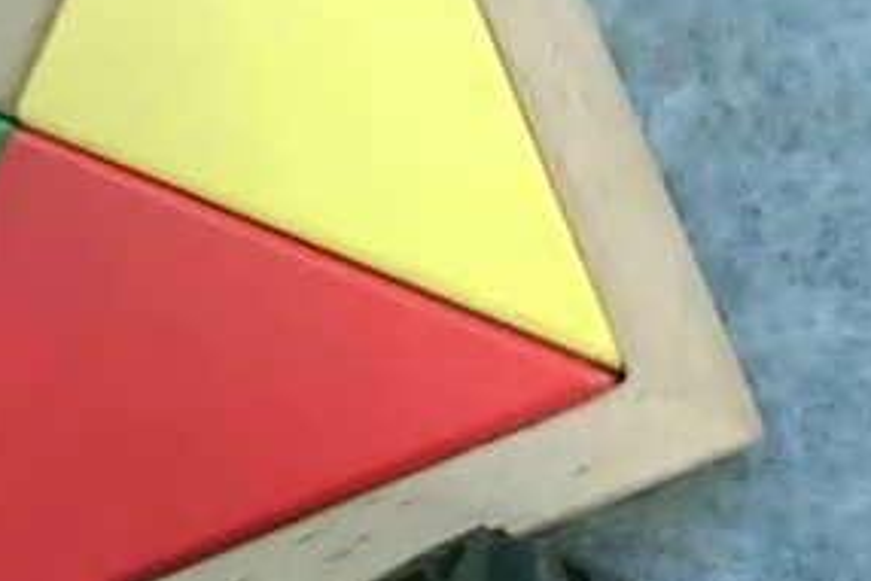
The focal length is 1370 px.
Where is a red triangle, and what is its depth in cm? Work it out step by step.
Position in the image: (144, 378)
Endpoints: (11, 144), (183, 560)
Size in pixels = √((183 - 11)² + (560 - 144)²) = 450 px
Actual size ≈ 4.6 cm
Depth = focal length · actual size / size in pixels = 1370 · 4.6 / 450 = 14.0 cm
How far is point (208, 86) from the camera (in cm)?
13.9
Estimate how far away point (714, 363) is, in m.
0.13
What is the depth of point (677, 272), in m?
0.13
